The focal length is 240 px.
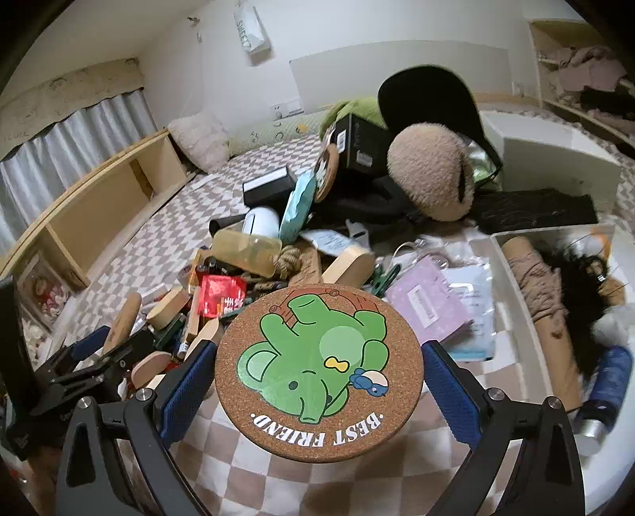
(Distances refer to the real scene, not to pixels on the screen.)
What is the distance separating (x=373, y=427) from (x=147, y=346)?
0.548 feet

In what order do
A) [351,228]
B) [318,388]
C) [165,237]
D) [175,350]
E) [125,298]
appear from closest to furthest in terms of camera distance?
1. [318,388]
2. [175,350]
3. [351,228]
4. [125,298]
5. [165,237]

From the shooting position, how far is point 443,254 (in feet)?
0.858

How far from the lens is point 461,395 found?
0.221 feet

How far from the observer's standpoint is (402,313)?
245 mm

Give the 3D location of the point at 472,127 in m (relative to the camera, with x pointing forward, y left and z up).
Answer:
(0.296, -0.255, 0.244)

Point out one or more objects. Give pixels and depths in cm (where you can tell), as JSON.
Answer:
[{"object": "white container", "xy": [520, 302], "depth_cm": 16.6}, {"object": "brown roll", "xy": [544, 294]}, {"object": "purple booklet", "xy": [425, 306], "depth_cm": 22.7}, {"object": "black cap", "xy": [429, 99], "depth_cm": 28.5}, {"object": "blue bottle", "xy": [607, 377]}, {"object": "plush toy", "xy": [429, 179], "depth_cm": 28.6}]

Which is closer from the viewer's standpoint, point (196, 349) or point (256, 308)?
point (196, 349)

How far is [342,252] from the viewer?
309 millimetres

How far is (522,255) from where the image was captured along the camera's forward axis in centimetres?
19.4

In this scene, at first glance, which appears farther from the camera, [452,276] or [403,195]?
[403,195]

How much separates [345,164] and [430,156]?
0.120 metres

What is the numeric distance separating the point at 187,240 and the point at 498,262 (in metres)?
0.640

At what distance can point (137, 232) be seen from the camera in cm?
69.3

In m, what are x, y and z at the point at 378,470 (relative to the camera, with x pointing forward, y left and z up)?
(0.142, -0.046, -0.155)

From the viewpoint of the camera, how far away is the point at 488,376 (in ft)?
0.551

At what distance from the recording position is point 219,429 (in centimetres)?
20.1
